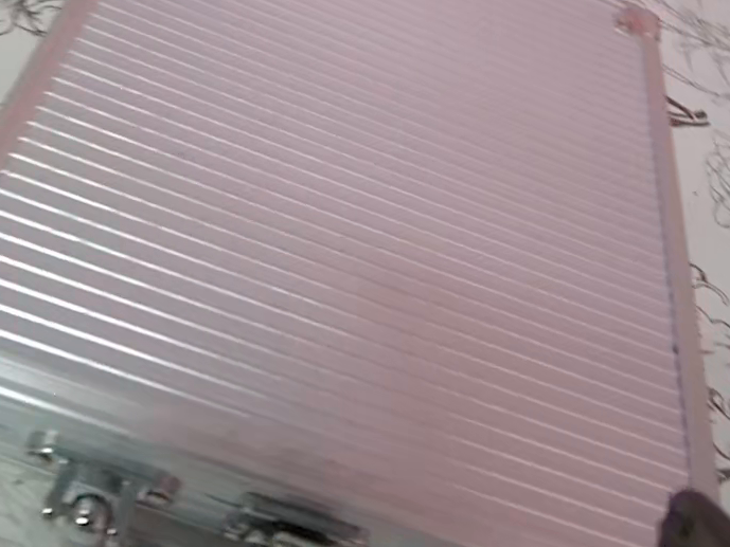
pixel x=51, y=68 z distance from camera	19 cm
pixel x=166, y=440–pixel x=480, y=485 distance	7 cm
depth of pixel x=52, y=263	17 cm
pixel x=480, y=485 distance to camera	18 cm
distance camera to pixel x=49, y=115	18 cm
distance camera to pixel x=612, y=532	19 cm
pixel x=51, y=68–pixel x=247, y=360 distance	9 cm
